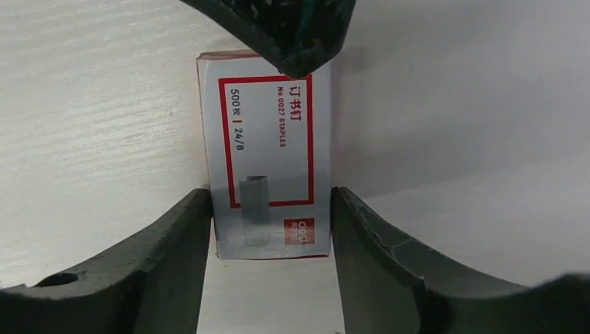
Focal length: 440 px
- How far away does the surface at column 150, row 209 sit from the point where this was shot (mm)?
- 153 millimetres
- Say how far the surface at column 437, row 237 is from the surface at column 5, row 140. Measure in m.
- 0.153 metres
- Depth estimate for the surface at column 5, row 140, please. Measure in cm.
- 14.0 centimetres
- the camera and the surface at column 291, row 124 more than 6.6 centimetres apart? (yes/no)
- yes
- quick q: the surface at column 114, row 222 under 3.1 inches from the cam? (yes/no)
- no
